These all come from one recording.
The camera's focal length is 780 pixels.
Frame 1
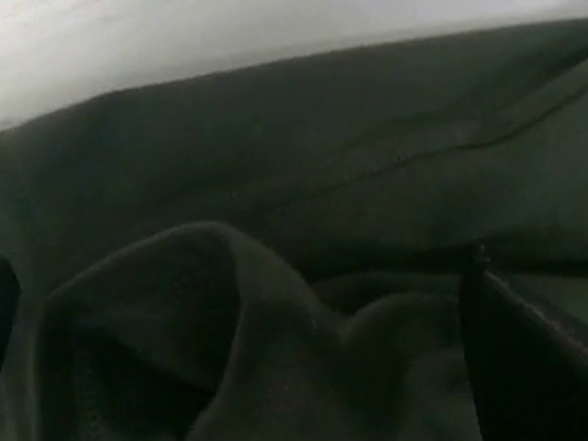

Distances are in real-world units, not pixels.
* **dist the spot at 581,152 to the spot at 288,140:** 7.1 centimetres.
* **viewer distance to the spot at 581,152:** 18.9 centimetres.
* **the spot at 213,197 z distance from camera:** 18.6 centimetres.
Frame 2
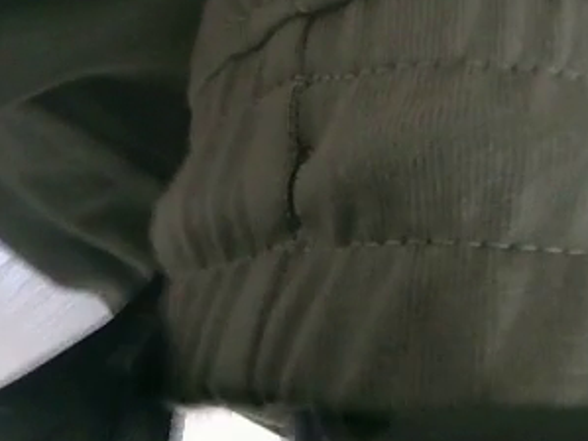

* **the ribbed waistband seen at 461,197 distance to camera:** 8.0 centimetres.
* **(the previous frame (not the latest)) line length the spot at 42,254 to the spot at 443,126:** 10.1 centimetres.
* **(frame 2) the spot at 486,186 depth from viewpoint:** 8.0 centimetres.
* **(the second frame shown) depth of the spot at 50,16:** 12.5 centimetres.
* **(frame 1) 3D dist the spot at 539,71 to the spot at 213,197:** 8.7 centimetres.
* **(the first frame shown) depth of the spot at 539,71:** 19.4 centimetres.
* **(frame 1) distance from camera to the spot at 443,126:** 18.9 centimetres.
